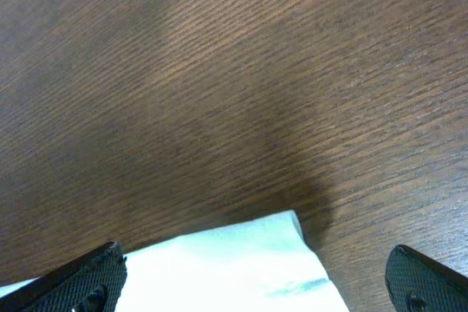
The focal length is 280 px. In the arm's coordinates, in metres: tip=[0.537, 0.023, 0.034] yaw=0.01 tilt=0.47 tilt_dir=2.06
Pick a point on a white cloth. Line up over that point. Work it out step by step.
White cloth: pixel (243, 267)
Going straight down, the gripper lands at: (275, 226)
Gap right in the picture ≈ -0.015 m
Gap up in the picture ≈ -0.021 m
Picture right, in the arm's axes = (cos(yaw), sin(yaw)) = (cos(0.01), sin(0.01)) = (1.000, 0.010)
Picture up, in the arm's axes = (-sin(yaw), cos(yaw)) = (-0.010, 1.000)
Move = gap right × picture right + gap up × picture up = -0.015 × (1.000, 0.010) + (-0.021) × (-0.010, 1.000) = (-0.015, -0.021) m
Target = tip + move = (0.537, 0.023) + (-0.015, -0.021) = (0.522, 0.002) m
Length of the move = √((-0.015)² + (-0.021)²) = 0.026 m
Lined up already (within 0.02 m)? 0.026 ≥ 0.02, so no
